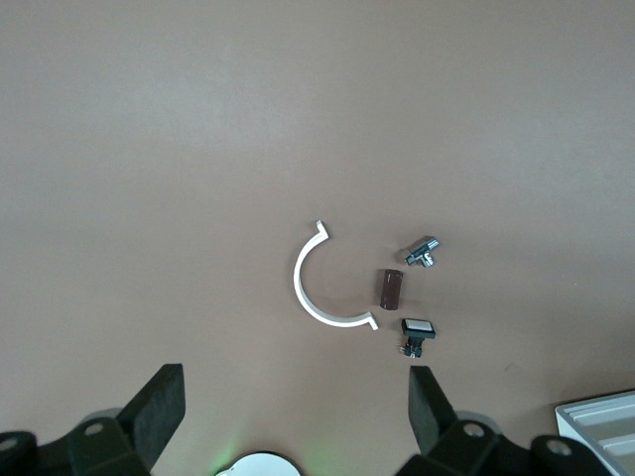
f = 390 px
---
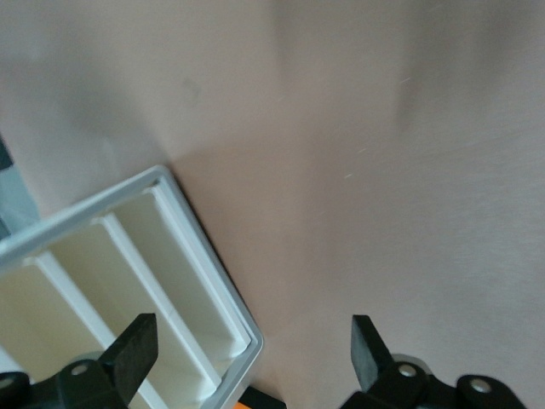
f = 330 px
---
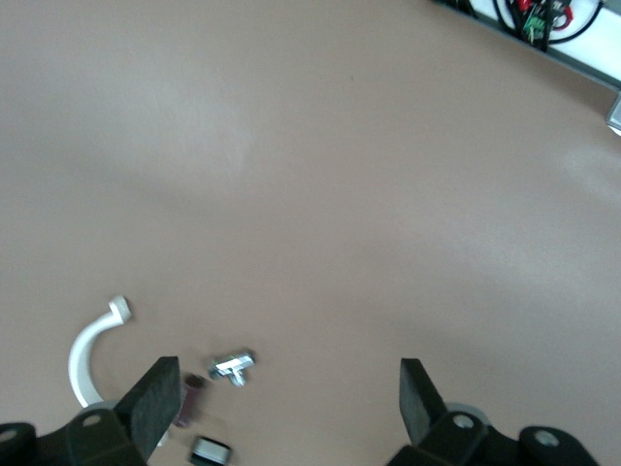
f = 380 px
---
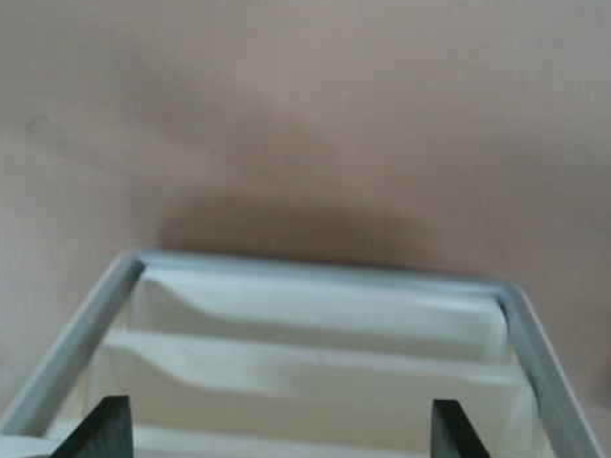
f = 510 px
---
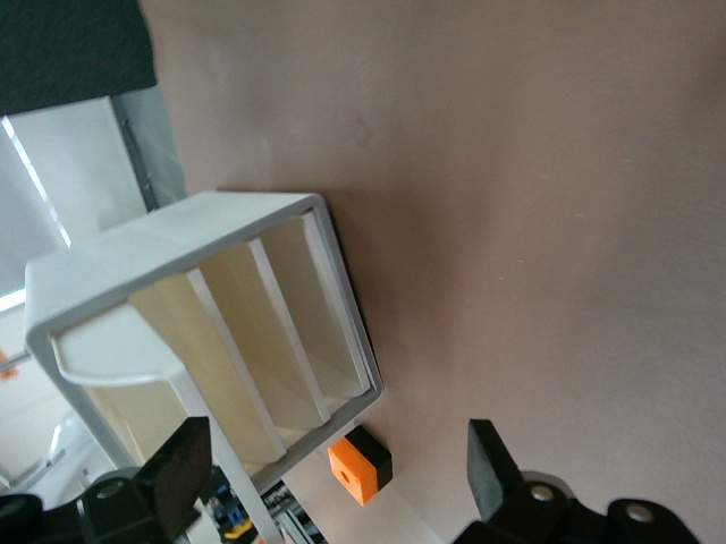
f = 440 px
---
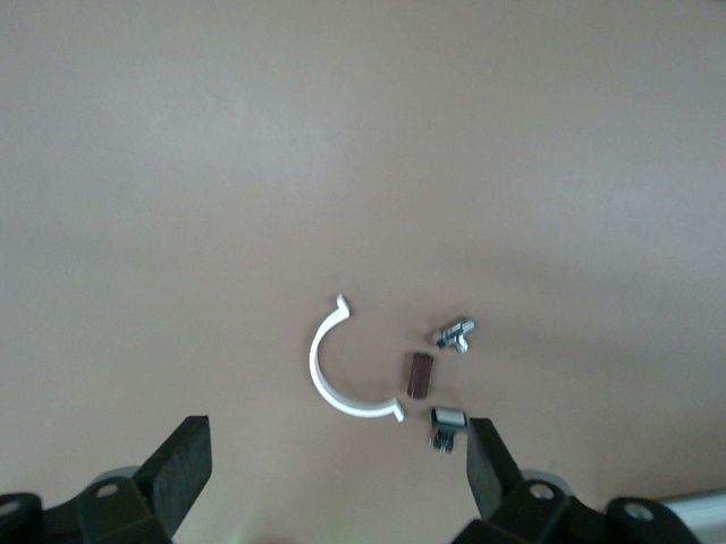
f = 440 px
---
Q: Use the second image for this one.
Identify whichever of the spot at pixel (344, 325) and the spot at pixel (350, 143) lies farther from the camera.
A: the spot at pixel (344, 325)
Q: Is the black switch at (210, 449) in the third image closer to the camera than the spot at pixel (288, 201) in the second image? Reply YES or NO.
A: NO
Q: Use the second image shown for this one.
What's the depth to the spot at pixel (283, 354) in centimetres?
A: 45.4 cm
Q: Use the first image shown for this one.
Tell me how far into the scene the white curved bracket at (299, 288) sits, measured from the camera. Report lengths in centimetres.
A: 61.8 cm
